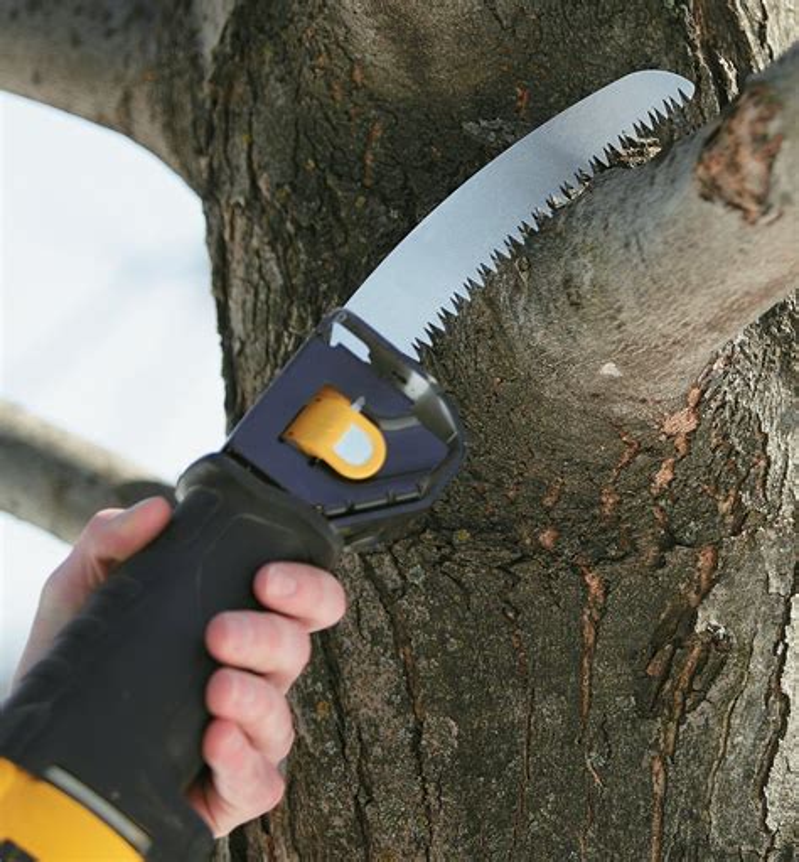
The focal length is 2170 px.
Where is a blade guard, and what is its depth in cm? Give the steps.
Position in the image: (380, 409)
Opposite edges: (280, 373), (439, 493)
Span in the image = sqrt((439 - 280)**2 + (493 - 373)**2) = 199 px
Physical span ~ 7.1 cm
Distance from the camera = focal length * physical span / span in the image = 2170 * 7.1 / 199 = 77.4 cm
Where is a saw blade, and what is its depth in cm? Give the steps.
Position in the image: (504, 204)
Opposite edges: (343, 339), (670, 73)
Span in the image = sqrt((670 - 343)**2 + (339 - 73)**2) = 422 px
Physical span ~ 15.8 cm
Distance from the camera = focal length * physical span / span in the image = 2170 * 15.8 / 422 = 81.2 cm
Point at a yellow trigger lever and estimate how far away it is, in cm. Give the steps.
Position in the image: (339, 436)
Opposite edges: (302, 409), (381, 466)
Span in the image = sqrt((381 - 302)**2 + (466 - 409)**2) = 97 px
Physical span ~ 3.5 cm
Distance from the camera = focal length * physical span / span in the image = 2170 * 3.5 / 97 = 78.3 cm
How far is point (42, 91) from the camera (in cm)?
103.0
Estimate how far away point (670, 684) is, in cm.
83.7
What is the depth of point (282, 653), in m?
0.764
